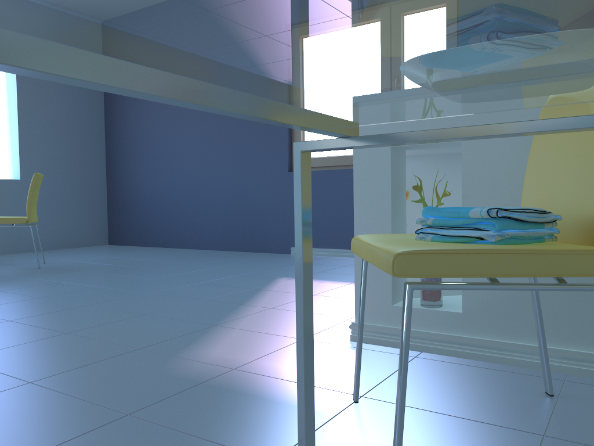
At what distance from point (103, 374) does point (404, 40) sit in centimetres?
128

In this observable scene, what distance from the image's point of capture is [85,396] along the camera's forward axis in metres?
1.23

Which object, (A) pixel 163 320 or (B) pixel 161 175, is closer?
(A) pixel 163 320

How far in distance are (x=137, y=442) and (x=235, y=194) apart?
3863 mm

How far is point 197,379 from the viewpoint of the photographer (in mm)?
1337

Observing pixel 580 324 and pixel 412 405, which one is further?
pixel 580 324

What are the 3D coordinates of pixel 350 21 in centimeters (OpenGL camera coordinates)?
(4, 14, -35)

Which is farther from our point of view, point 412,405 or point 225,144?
point 225,144

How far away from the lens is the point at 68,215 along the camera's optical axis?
17.8ft

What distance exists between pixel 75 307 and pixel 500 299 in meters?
1.79

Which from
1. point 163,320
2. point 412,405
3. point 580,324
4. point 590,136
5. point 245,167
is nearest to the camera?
point 590,136

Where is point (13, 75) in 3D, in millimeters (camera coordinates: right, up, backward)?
(-2749, 1423, -4979)

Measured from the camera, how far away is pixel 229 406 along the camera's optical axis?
115cm

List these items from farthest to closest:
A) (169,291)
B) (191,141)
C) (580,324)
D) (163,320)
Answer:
1. (191,141)
2. (169,291)
3. (163,320)
4. (580,324)

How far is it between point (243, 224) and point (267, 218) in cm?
28

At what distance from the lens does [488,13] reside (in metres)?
0.34

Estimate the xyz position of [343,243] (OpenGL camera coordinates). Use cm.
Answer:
(38, -17, -418)

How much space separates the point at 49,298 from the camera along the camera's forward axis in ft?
8.30

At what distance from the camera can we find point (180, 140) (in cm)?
514

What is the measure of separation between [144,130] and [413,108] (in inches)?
202

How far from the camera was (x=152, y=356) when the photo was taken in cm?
154

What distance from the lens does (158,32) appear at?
36 centimetres

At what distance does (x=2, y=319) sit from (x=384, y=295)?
1.56 metres
